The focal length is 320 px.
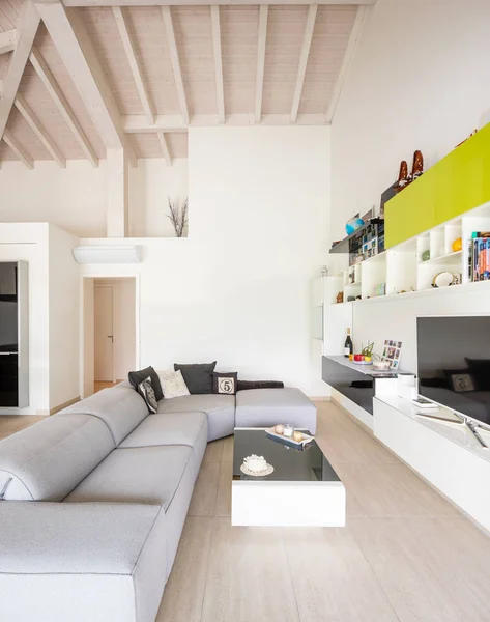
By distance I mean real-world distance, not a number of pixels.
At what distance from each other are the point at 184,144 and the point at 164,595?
5.95 meters

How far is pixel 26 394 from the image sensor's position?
13.5ft

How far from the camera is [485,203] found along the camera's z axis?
1.58 m

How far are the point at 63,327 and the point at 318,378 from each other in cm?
380

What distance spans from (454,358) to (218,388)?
259 cm

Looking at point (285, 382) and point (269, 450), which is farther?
point (285, 382)

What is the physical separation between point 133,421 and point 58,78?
15.7 feet

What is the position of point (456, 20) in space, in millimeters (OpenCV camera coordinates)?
(1430, -1967, 2199)

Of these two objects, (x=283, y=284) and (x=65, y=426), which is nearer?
(x=65, y=426)

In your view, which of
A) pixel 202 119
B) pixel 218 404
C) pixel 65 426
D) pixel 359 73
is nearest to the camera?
pixel 65 426

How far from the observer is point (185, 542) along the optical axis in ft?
5.87

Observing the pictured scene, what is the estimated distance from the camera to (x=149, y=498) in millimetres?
1531

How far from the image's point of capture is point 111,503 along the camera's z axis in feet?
4.48

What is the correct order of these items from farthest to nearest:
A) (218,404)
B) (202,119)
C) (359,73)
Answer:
1. (202,119)
2. (359,73)
3. (218,404)

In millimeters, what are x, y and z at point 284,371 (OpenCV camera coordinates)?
(610, 939, 5035)

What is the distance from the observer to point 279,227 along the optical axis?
507 cm

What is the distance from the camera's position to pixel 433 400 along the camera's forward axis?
2.23 m

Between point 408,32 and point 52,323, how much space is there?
4975mm

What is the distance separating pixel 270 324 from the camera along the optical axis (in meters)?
5.03

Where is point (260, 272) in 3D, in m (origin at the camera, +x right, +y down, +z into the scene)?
(0.24, -0.60, 5.06)

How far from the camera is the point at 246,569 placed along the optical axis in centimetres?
160

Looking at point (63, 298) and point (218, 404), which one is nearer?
point (218, 404)

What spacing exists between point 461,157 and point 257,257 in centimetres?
346
